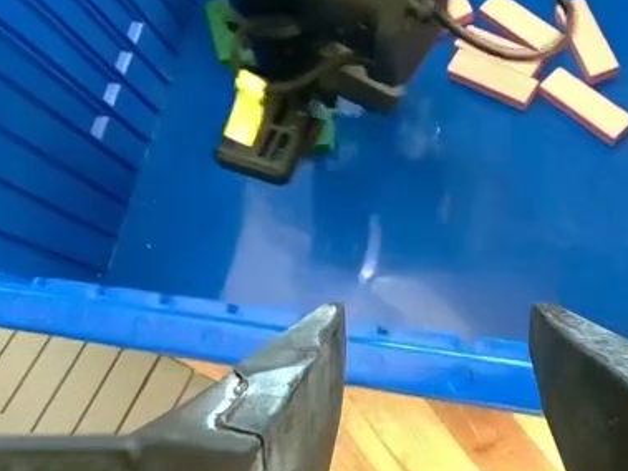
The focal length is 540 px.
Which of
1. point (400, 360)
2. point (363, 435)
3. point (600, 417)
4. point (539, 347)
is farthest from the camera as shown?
point (363, 435)

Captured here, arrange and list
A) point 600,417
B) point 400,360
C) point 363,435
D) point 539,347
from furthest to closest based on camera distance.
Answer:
point 363,435, point 400,360, point 539,347, point 600,417

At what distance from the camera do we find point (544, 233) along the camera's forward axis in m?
0.39

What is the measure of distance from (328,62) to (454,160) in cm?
14.7

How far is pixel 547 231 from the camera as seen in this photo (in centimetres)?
38.7

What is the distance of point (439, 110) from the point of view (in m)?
0.45

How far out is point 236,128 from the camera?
1.182ft

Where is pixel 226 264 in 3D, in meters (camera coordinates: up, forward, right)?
(-0.024, 0.454, -0.070)

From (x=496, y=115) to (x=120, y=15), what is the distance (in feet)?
1.07

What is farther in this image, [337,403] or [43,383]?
[43,383]

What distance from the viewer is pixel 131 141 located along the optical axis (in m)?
0.50

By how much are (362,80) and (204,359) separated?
20.5 centimetres

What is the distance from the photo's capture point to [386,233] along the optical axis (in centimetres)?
42.6

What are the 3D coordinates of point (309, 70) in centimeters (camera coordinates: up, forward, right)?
(10.6, 34.7, -0.2)

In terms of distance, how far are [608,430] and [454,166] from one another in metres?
0.38

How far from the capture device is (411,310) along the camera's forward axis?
39.9 centimetres

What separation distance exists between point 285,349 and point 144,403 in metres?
0.40

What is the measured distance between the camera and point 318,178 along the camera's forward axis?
0.46 m

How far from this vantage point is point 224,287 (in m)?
0.45

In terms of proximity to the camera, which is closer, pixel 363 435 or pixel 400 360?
pixel 400 360

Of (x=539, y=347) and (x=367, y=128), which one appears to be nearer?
(x=539, y=347)

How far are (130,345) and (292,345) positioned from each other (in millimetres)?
169

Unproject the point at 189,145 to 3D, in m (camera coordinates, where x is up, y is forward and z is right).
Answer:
(0.082, 0.505, -0.110)
